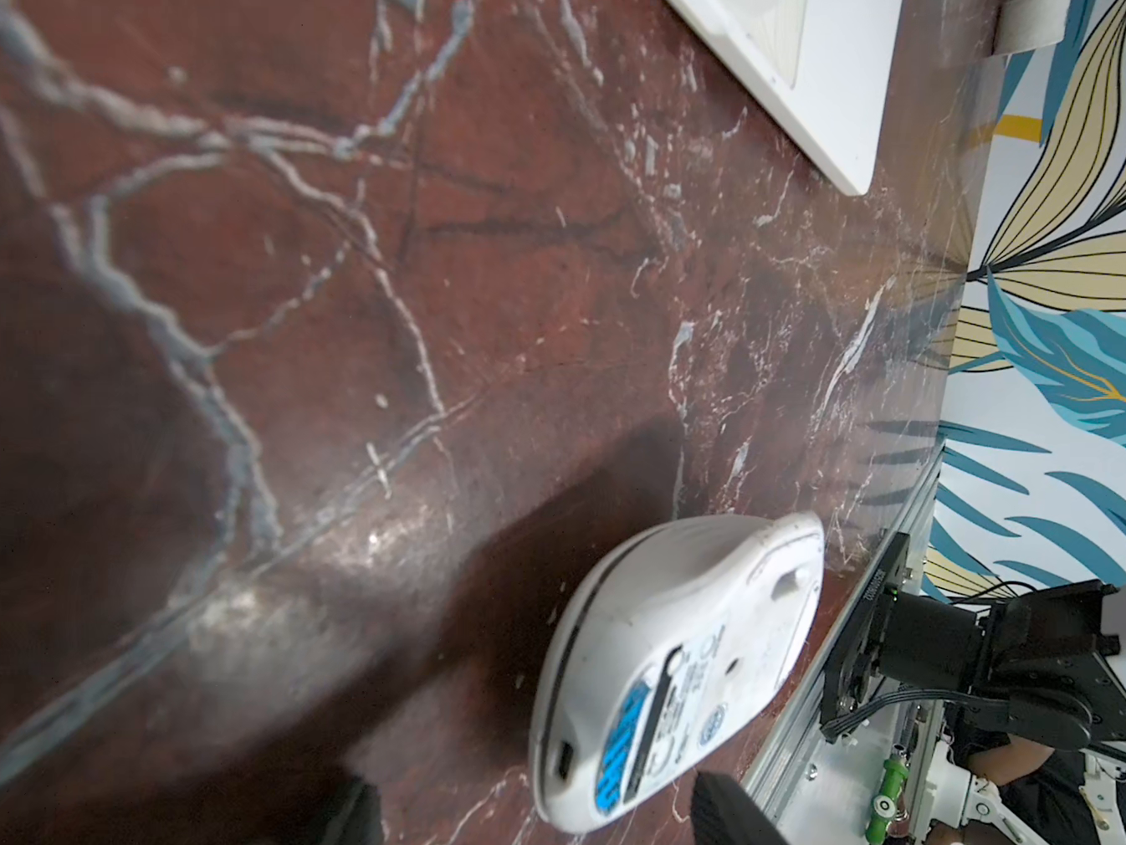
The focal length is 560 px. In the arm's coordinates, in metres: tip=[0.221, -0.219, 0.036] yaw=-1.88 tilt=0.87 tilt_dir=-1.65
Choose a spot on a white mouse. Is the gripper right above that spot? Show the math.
White mouse: at (682, 658)
Spot straight below the gripper: (442, 728)
Gap right in the image ≈ 0.038 m
Gap up in the image ≈ 0.009 m
Image right, in the arm's axes = (cos(yaw), sin(yaw)) = (cos(-1.88), sin(-1.88)) = (-0.304, -0.953)
Image up, in the arm's axes = (-sin(yaw), cos(yaw)) = (0.953, -0.304)
Move = gap right * image right + gap up * image up = 0.038 * (-0.304, -0.953) + 0.009 * (0.953, -0.304) = (-0.003, -0.039) m
Goal = tip + move = (0.221, -0.219) + (-0.003, -0.039) = (0.218, -0.258) m
Length of the move = sqrt((-0.003)^2 + (-0.039)^2) = 0.039 m
Lined up (within 0.02 m)? 0.039 >= 0.02, so no
